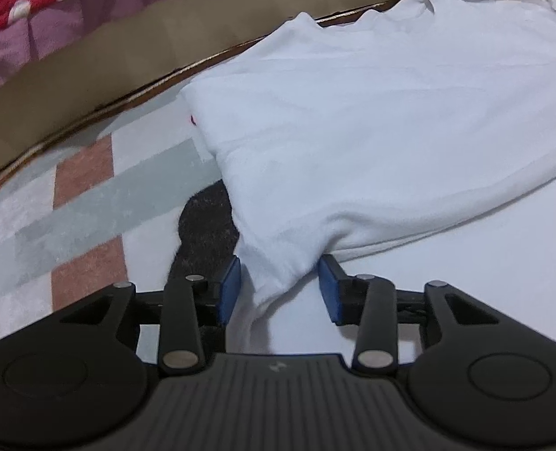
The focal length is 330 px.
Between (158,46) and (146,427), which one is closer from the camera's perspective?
(146,427)

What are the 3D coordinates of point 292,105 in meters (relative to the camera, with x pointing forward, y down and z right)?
(0.223, -0.085, 0.010)

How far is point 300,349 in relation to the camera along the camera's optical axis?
0.148m

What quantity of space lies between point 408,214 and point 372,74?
143 mm

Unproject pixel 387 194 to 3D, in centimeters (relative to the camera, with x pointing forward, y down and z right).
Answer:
(17.3, -1.6, 6.0)

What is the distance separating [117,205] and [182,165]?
2.34 inches

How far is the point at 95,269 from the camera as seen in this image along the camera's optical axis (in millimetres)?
201

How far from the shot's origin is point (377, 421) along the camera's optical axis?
1.88 inches

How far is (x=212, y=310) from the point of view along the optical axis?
0.330 feet

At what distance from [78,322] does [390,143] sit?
18.8cm

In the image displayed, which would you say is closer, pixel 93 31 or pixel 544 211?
pixel 544 211

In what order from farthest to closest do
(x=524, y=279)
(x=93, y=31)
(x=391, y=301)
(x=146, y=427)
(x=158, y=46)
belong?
(x=158, y=46)
(x=93, y=31)
(x=524, y=279)
(x=391, y=301)
(x=146, y=427)

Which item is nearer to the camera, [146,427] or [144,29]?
[146,427]

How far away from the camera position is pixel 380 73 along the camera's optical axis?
0.794 feet

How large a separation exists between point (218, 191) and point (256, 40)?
215 mm

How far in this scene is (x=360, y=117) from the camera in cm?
20.8

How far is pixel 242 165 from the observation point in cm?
18.9

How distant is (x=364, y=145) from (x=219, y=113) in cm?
10.6

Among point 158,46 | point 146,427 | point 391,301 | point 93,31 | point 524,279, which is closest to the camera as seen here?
point 146,427

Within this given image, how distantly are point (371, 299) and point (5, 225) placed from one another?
0.332m

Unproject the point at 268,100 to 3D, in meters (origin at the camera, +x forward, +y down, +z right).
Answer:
(0.229, -0.091, -0.007)

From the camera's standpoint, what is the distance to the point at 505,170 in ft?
0.561

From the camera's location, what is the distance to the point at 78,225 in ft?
0.740
